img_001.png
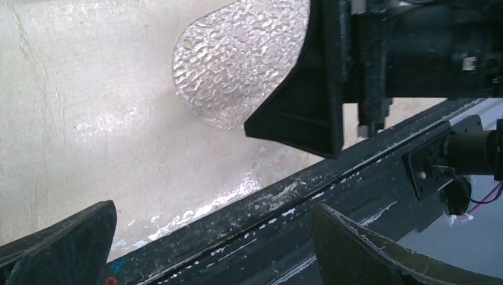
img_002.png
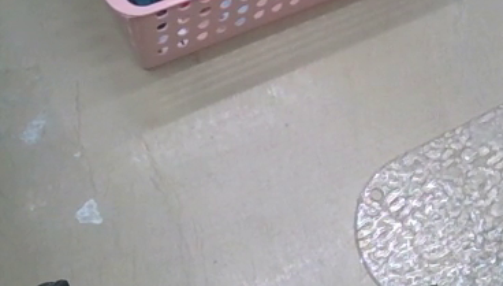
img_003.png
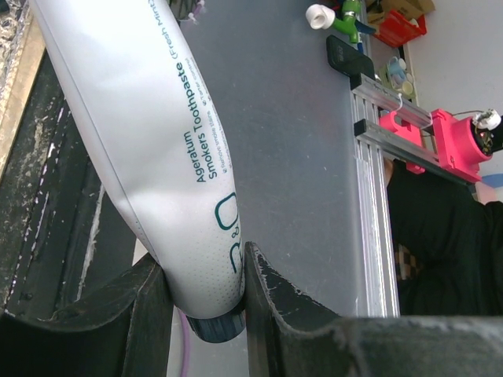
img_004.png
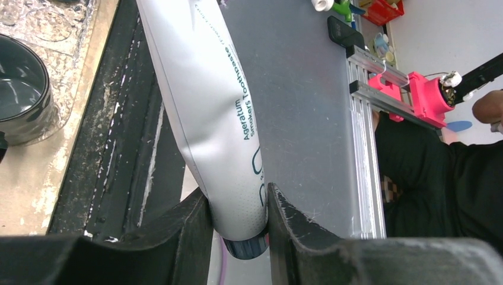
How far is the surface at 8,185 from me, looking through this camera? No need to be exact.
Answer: 280mm or so.
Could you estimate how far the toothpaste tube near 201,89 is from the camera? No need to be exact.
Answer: Maybe 88mm.
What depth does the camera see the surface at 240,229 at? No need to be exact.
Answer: Around 121mm.
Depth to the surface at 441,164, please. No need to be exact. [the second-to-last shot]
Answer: It's about 815mm away.
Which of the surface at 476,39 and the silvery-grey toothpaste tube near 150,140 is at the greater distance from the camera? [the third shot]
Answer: The surface at 476,39 is further away.
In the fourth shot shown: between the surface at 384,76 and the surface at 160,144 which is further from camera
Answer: The surface at 384,76 is the more distant one.
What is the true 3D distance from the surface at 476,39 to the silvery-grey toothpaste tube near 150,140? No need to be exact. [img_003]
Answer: Straight line: 2969mm.
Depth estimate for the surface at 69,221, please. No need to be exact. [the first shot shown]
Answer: I'd say 109mm.
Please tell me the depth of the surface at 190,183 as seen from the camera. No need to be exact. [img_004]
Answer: It's about 382mm away.
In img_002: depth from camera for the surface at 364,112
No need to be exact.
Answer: 437mm or so.
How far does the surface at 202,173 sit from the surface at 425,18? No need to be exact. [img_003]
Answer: They're about 3243mm apart.
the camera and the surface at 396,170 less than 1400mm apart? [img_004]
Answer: yes
